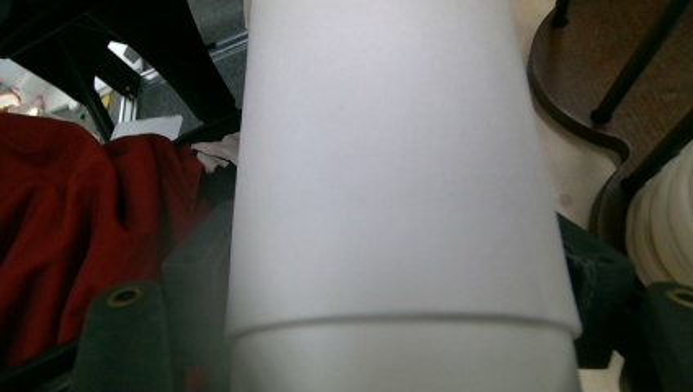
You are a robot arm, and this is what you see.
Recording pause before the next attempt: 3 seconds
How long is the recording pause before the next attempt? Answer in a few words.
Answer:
3 seconds
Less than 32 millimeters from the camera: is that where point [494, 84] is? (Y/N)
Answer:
N
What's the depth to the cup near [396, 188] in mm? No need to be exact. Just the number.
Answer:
57
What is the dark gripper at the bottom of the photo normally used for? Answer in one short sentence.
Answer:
It is used for grasping and moving objects.
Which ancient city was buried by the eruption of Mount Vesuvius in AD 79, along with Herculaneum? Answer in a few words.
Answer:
Pompeii
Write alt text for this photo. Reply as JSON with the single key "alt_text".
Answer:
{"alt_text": "Close-up of a smooth white rounded object between dark gripper jaws, with red fabric on the left and a brown curved surface on the right."}
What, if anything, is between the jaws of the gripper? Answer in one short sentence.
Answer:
A smooth white rounded object, which looks like a cup or container, is between the jaws.
